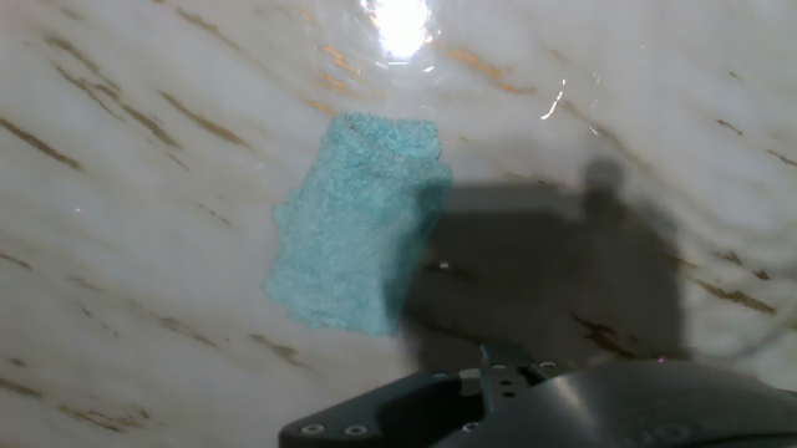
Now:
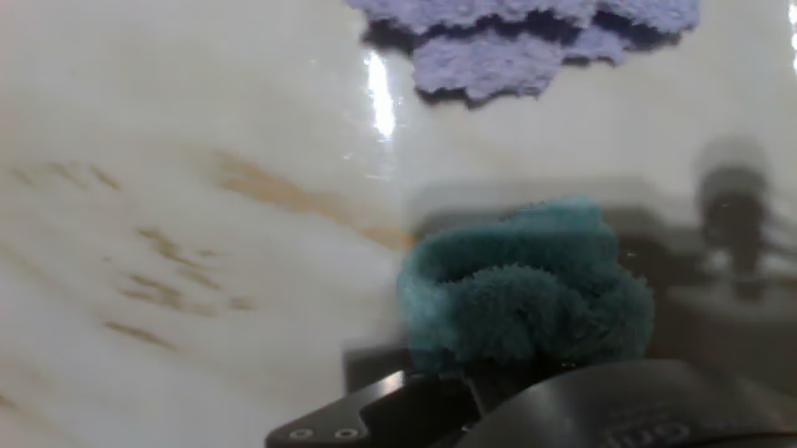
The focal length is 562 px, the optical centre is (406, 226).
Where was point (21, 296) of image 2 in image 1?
[256, 83]
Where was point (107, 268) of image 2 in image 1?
[305, 68]
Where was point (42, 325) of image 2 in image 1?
[267, 100]
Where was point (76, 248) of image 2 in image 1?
[288, 56]
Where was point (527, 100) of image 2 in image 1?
out of view
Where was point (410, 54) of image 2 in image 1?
out of view
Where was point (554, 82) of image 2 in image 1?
out of view
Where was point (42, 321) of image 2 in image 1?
[268, 97]
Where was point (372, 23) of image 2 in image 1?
out of view
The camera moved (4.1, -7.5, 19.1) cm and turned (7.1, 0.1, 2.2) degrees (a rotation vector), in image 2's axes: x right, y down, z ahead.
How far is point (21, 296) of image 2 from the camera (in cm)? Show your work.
Same point in image 1: (256, 83)
Lens distortion: small
Corrected for the turn = (256, 83) rotated by (-7.1, -0.1, -2.2) degrees = (254, 161)
Disparity in x = 254 − 21 = 233 px
Pixels from centre = 254 − 406 = -152 px
Depth = (focal length × move right − pixels from centre × move ahead) ÷ disparity = (562 × 4.1 − (-152) × 19.1) ÷ 233 = (2304.2 − (-2903.2)) ÷ 233 = 5207.4 ÷ 233 = 22.3 cm
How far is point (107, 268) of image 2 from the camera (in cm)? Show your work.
Same point in image 1: (305, 68)
Lens distortion: small
Corrected for the turn = (305, 68) rotated by (-7.1, -0.1, -2.2) degrees = (302, 145)
Disparity in x = 302 − 107 = 195 px
Pixels from centre = 302 − 406 = -104 px
Depth = (focal length × move right − pixels from centre × move ahead) ÷ disparity = (562 × 4.1 − (-104) × 19.1) ÷ 195 = (2304.2 − (-1986.4)) ÷ 195 = 4290.6 ÷ 195 = 22.0 cm
